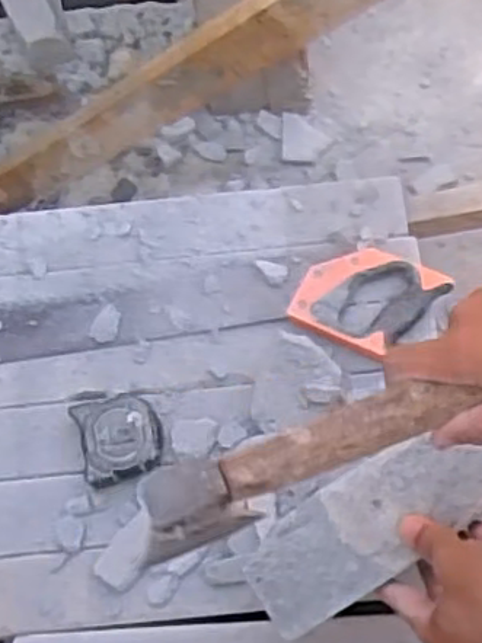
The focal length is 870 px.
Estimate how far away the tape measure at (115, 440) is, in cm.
85.9
